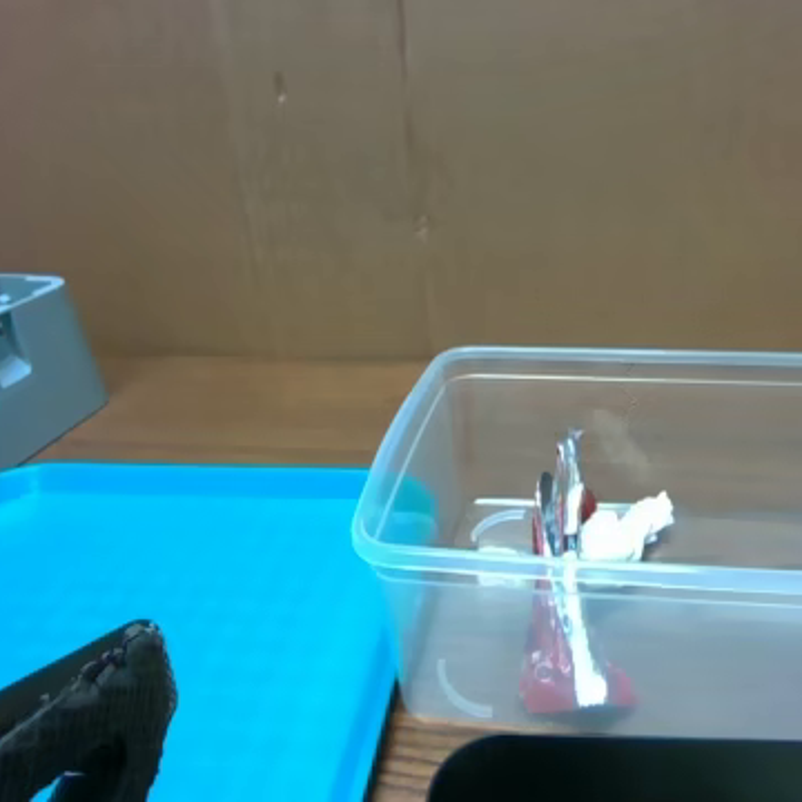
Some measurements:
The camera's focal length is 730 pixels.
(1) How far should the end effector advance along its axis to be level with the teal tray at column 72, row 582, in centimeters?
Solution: 23 centimeters
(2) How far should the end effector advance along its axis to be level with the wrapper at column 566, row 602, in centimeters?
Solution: 13 centimeters
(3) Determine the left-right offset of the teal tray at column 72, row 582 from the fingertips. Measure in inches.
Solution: left 9 inches
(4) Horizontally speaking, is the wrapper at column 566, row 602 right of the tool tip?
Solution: yes
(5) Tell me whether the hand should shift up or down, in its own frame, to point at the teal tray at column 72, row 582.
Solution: down
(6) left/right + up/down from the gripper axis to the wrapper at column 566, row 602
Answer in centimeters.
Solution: right 2 centimeters, down 10 centimeters
